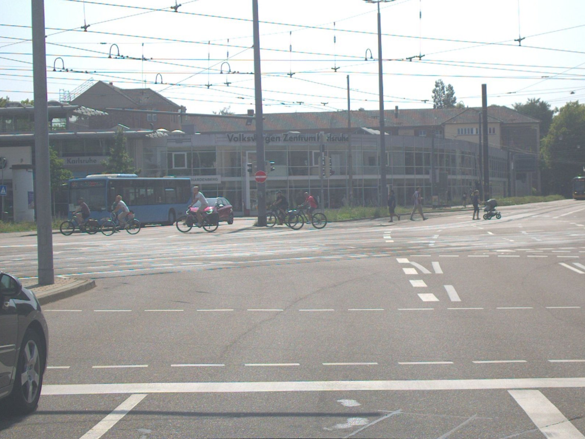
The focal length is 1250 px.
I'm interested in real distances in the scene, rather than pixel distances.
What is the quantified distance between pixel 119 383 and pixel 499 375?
10.9 ft

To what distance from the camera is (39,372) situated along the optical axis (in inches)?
349

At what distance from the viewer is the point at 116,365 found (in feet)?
37.9

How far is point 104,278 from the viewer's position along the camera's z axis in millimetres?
23819

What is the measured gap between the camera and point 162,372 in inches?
434

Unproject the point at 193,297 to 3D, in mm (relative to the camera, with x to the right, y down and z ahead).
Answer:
(-1552, 1209, 19651)

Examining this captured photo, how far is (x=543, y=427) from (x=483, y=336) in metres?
5.61

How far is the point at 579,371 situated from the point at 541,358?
0.91 metres

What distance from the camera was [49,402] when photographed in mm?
9221

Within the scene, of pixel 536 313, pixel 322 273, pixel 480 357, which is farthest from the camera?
pixel 322 273

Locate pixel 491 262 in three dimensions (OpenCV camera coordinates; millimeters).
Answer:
(4377, 929, 27607)

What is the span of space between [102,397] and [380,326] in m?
5.99

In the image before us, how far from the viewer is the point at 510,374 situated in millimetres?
11074

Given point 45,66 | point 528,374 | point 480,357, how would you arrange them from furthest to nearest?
point 45,66 → point 480,357 → point 528,374

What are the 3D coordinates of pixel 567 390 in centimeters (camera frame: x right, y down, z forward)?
(220, 136, 1004)

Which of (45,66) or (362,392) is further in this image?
(45,66)

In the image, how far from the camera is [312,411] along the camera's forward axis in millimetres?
9104

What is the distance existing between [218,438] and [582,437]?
7.72 feet

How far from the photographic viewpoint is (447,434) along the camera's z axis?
833 centimetres

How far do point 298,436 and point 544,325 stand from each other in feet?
25.6

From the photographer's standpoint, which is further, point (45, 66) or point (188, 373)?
point (45, 66)

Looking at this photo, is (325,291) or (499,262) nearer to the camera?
(325,291)

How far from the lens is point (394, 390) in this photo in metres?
10.2
